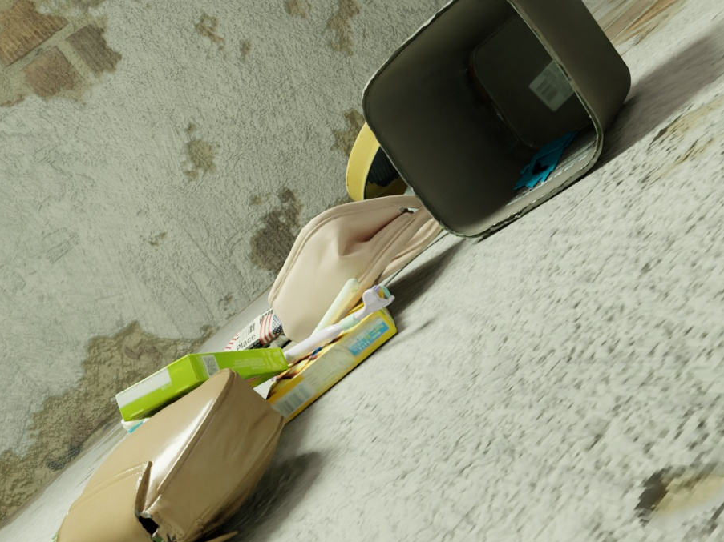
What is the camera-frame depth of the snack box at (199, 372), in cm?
66.4
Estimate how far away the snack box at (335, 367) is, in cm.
71.6
